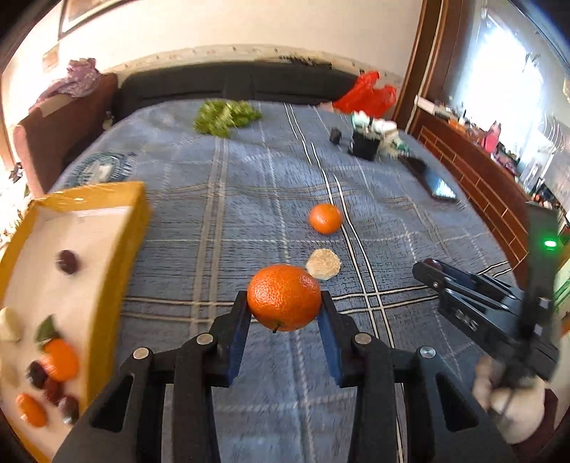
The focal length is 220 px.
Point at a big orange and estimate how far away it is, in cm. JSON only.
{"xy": [284, 296], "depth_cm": 9.7}
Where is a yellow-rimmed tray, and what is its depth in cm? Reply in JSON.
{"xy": [99, 222], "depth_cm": 20.1}
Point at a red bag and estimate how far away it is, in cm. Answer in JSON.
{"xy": [367, 98], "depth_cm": 91.0}
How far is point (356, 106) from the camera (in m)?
0.975
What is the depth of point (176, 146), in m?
0.329
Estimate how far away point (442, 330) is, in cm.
17.1
